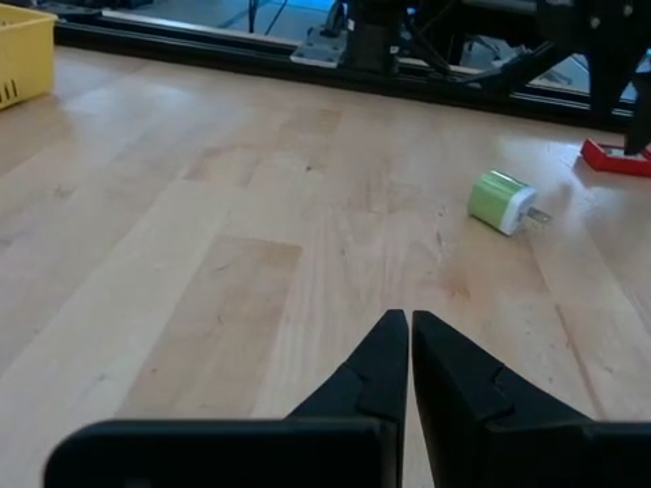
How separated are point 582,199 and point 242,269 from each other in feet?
0.853

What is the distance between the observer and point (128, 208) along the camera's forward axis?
0.265 meters

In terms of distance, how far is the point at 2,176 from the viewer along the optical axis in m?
0.281

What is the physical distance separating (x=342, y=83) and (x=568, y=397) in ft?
1.244

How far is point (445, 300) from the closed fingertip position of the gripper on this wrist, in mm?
120

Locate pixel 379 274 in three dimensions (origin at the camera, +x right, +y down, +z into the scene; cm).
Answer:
(2.9, 1.6, 23.4)

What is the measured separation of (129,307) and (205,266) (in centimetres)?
4.0

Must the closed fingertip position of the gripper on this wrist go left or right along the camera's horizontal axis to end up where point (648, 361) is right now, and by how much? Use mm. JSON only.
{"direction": "right", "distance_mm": 135}

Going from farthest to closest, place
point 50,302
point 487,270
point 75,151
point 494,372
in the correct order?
point 75,151
point 487,270
point 50,302
point 494,372

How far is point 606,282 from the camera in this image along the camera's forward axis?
0.241m

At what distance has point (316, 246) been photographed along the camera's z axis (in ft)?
0.820

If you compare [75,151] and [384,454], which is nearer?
[384,454]

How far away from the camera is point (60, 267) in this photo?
0.726 feet

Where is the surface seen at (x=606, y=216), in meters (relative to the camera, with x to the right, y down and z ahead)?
(0.207, -0.021, 0.304)

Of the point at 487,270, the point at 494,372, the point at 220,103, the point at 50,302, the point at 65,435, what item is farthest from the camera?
the point at 220,103

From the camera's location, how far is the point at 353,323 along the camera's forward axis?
205 mm

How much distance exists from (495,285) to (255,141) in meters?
0.214

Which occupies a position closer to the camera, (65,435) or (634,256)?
(65,435)

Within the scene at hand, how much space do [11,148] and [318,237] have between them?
0.714 ft

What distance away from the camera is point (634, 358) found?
0.645 feet

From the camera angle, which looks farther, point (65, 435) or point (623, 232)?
point (623, 232)

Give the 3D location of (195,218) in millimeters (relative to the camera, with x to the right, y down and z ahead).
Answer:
(-74, -14, 262)

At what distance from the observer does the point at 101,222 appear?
0.825ft

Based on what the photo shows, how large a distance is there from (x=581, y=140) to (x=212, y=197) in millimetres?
362

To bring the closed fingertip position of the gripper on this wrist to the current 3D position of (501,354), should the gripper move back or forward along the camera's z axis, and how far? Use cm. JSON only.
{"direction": "forward", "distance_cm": 8.7}

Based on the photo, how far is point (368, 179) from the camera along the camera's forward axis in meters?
0.316

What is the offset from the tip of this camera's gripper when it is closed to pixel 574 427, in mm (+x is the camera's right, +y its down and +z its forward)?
(1, -4, -72)
